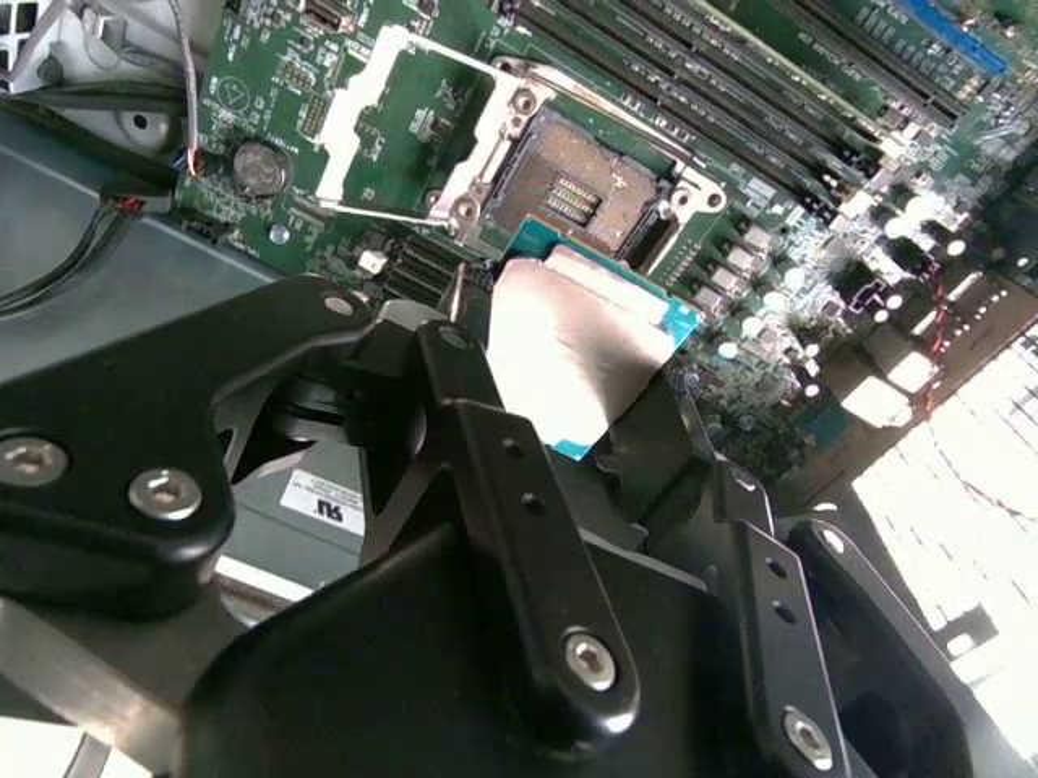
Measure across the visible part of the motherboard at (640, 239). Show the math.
Physical size: about 30.7 cm
Edges: (213, 239), (969, 239)
Apparent size = 969 - 213 = 756 px
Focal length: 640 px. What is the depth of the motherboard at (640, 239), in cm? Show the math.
Distance = focal length * physical size / apparent size = 640 * 30.7 / 756 = 26.0 cm
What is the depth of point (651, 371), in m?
0.148
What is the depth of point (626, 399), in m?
0.154
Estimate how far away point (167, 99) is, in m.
0.252
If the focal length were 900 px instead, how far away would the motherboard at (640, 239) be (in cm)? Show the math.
Distance = focal length * physical size / apparent size = 900 * 30.7 / 756 = 36.5 cm
